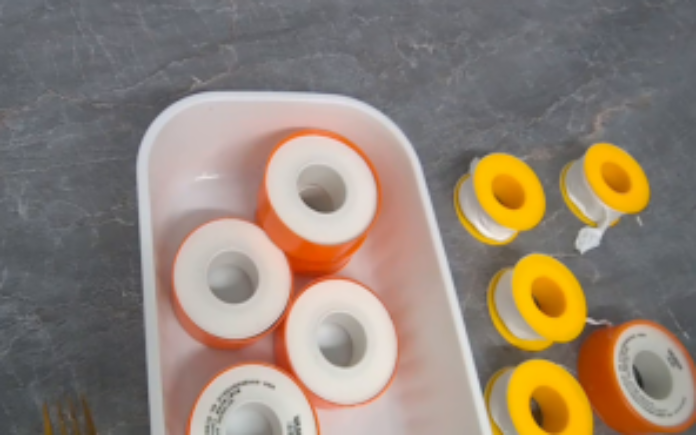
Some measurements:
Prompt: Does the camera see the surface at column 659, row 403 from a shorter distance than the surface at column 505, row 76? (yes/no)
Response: yes

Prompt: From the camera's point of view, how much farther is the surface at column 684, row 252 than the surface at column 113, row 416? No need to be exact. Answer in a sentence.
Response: The surface at column 684, row 252 is 22 centimetres farther back.

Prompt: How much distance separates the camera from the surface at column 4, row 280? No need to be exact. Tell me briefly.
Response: Close to 24 centimetres.

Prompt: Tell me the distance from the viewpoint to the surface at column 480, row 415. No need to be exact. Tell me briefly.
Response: 25 centimetres from the camera.

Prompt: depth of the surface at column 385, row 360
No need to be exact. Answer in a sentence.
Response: The depth is 28 centimetres.

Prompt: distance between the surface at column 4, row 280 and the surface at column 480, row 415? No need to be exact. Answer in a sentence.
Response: I get 27 centimetres.

